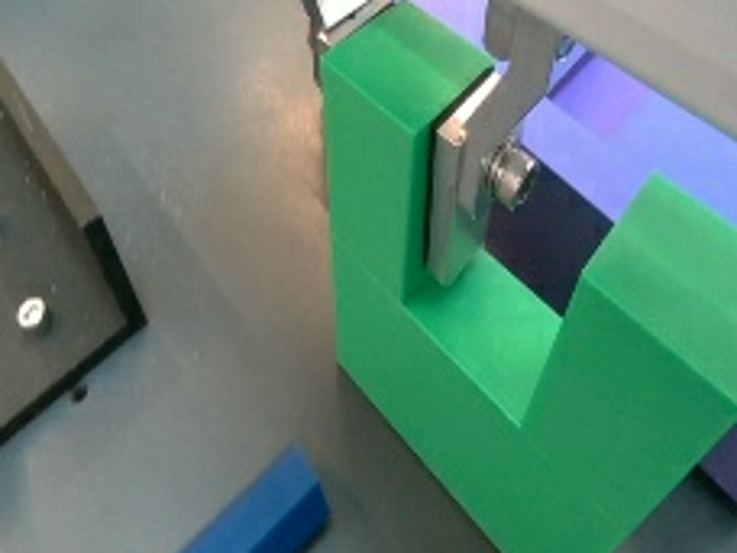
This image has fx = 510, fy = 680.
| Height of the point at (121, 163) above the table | 0.0cm. |
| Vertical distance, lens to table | 17.2cm. |
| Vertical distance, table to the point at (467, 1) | 5.3cm. |
